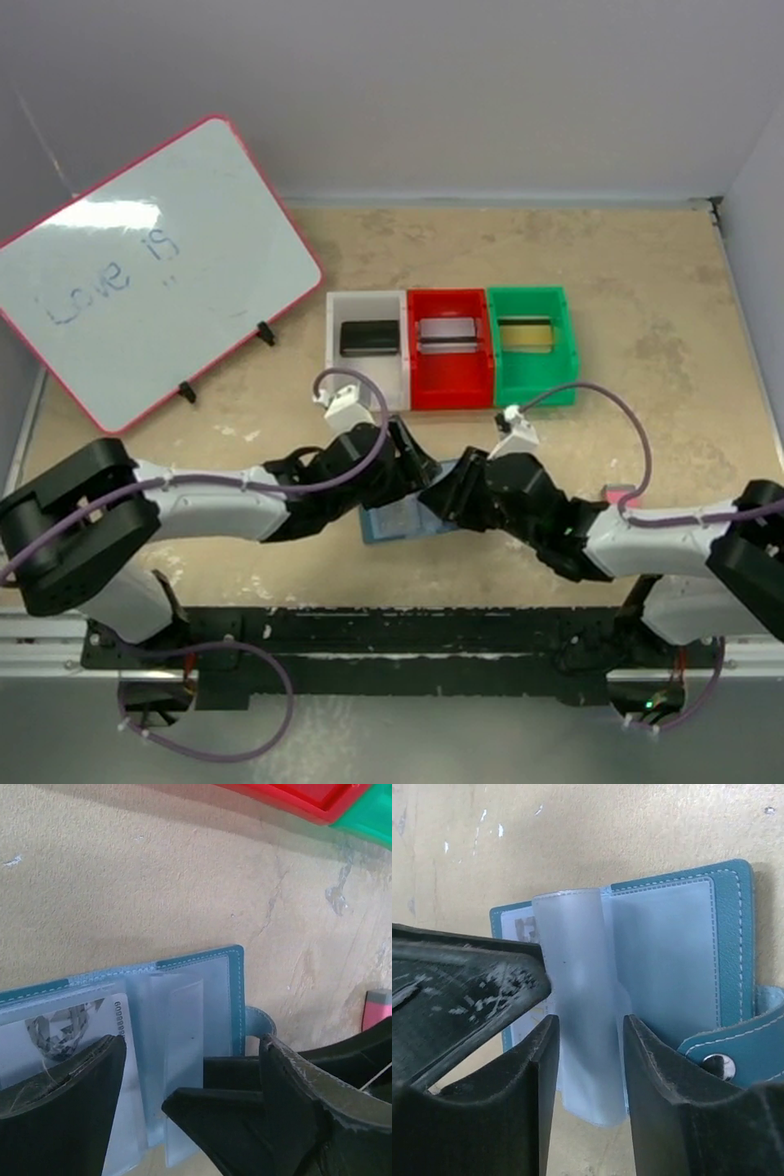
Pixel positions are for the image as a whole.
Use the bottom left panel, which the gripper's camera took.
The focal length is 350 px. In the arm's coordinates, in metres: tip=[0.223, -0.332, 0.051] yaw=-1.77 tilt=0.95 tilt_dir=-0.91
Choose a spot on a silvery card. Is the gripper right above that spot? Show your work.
Silvery card: pixel (53, 1029)
Going straight down, the gripper lands at: (150, 1027)
Gap right in the image ~ -0.046 m
Gap up in the image ~ 0.008 m
Image right, in the arm's axes = (cos(yaw), sin(yaw)) = (cos(-1.77), sin(-1.77)) = (-0.198, -0.980)
Image up, in the arm's axes = (-sin(yaw), cos(yaw)) = (0.980, -0.198)
Move = gap right * image right + gap up * image up = -0.046 * (-0.198, -0.980) + 0.008 * (0.980, -0.198) = (0.017, 0.043) m
New position = tip + move = (0.223, -0.332) + (0.017, 0.043) = (0.240, -0.289) m
Distance to move = sqrt(0.017**2 + 0.043**2) = 0.046 m
Lined up (within 0.02 m)? 0.046 >= 0.02, so no
